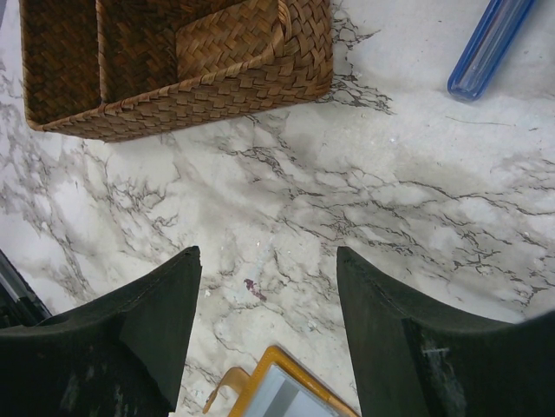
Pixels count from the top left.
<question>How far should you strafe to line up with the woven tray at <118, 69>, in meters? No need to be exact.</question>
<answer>Left 0.12 meters</answer>
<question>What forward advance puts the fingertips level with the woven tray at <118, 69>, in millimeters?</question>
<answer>Roughly 170 millimeters</answer>
